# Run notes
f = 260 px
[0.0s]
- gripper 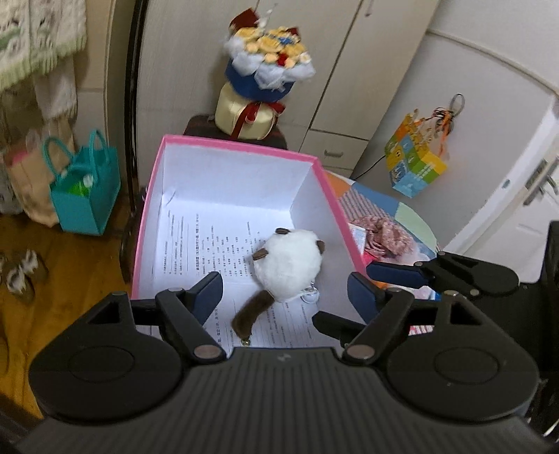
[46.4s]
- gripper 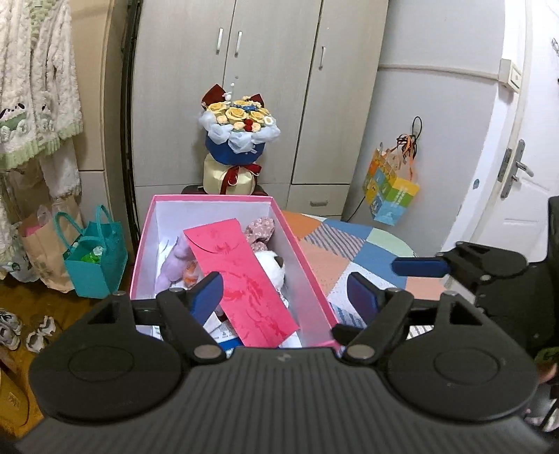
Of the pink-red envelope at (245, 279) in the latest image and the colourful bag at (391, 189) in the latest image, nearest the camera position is the pink-red envelope.
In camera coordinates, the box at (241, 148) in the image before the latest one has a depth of 0.312 m.
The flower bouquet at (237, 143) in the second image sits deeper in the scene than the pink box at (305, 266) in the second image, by 0.423 m.
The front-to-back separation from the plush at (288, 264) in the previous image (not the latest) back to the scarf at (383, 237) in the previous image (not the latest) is 0.115 m.
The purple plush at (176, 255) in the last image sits 0.337 m from the camera.
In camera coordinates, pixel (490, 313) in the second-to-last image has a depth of 0.117 m.
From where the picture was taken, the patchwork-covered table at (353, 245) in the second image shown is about 0.570 m away.
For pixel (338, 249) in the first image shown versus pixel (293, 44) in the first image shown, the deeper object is pixel (293, 44) in the first image shown.
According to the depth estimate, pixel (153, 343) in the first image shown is 0.058 m from the camera.
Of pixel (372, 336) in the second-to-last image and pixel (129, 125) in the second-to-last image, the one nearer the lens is pixel (372, 336) in the second-to-last image.
